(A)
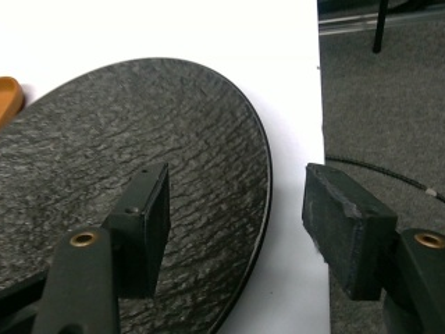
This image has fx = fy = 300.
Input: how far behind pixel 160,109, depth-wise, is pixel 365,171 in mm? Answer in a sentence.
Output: Taking pixel 160,109 as the reference, pixel 365,171 is farther away by 638mm.
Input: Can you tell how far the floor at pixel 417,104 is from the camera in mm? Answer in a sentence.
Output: Relative to the camera, the floor at pixel 417,104 sits at a depth of 906mm.
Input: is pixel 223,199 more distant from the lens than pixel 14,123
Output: nope
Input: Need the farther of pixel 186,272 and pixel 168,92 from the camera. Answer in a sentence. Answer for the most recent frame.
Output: Of pixel 186,272 and pixel 168,92, the more remote from the camera is pixel 168,92.
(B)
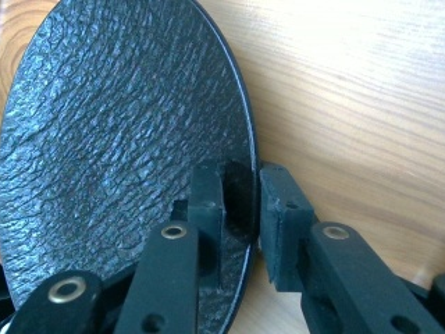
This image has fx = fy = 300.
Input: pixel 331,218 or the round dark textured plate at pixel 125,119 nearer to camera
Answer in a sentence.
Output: Of pixel 331,218 and the round dark textured plate at pixel 125,119, the shallower in depth is pixel 331,218.
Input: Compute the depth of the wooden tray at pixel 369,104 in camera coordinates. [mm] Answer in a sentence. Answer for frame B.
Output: The camera sees the wooden tray at pixel 369,104 at a depth of 102mm.
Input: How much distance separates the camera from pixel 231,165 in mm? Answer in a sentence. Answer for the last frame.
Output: The picture puts pixel 231,165 at a depth of 100mm.
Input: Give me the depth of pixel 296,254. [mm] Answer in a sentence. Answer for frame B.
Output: From the look of it, pixel 296,254 is 76mm from the camera.
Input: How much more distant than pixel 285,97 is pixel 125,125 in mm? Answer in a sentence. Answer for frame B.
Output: Compared with pixel 285,97, pixel 125,125 is farther from the lens by 33mm.
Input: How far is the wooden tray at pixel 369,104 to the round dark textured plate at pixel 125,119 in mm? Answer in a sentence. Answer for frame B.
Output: The straight-line distance between the wooden tray at pixel 369,104 and the round dark textured plate at pixel 125,119 is 109mm.
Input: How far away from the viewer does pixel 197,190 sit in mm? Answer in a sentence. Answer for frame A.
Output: Measured from the camera, pixel 197,190 is 154mm away.
